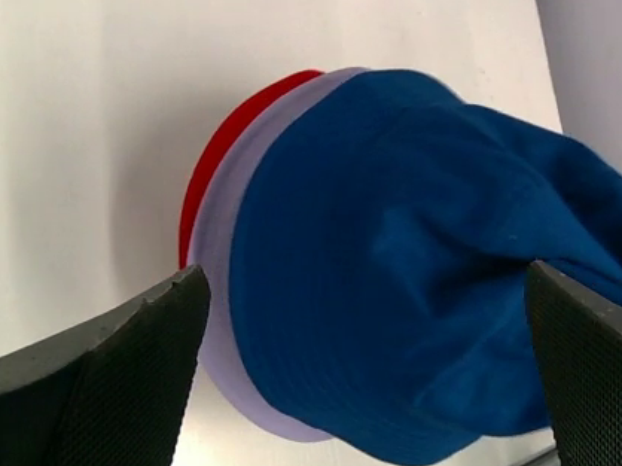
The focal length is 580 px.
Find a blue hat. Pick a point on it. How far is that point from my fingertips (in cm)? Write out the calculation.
Where the fingertips would meet: pixel (363, 276), depth ≈ 14.9 cm
Blue hat: pixel (411, 262), depth ≈ 26.8 cm
Forward = object depth − fingertip depth = 26.8 − 14.9 = 11.9 cm
Right of the fingertips ≈ 2.0 cm
Down from the fingertips ≈ 0.8 cm
Distance = √(forward² + right² + down²) = √(11.9² + 2.0² + 0.8²) = 12.1 cm
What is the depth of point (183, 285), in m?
0.13
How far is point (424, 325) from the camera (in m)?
0.27
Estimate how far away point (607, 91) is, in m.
0.89
